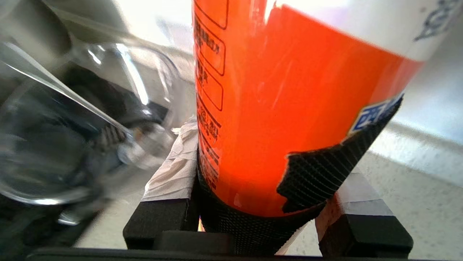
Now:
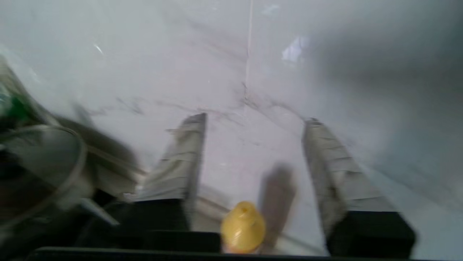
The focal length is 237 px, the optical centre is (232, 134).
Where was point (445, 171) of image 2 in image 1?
out of view
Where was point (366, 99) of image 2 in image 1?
out of view
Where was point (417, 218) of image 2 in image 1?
out of view
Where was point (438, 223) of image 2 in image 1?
out of view
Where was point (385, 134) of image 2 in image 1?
out of view
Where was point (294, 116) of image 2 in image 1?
out of view
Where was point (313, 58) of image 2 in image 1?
out of view
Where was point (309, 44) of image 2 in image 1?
out of view
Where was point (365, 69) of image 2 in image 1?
out of view
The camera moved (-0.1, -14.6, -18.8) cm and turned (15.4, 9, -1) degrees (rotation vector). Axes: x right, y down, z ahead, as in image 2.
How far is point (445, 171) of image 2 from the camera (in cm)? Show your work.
In image 1: out of view, so can't triangulate
Depth by eye ≈ 22.6 cm
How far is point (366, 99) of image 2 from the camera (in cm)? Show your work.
In image 1: out of view, so can't triangulate
Depth by eye ≈ 21.1 cm
